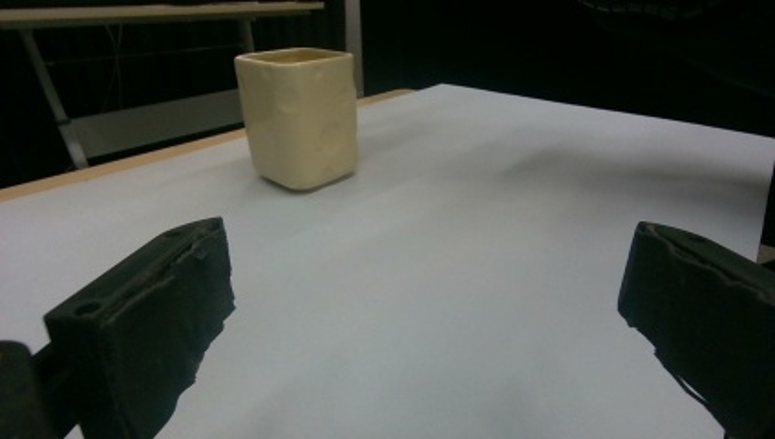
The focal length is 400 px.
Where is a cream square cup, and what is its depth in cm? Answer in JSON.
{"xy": [295, 81], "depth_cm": 31.1}
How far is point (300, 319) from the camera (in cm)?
22.4
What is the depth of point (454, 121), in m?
0.552
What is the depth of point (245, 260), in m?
0.273
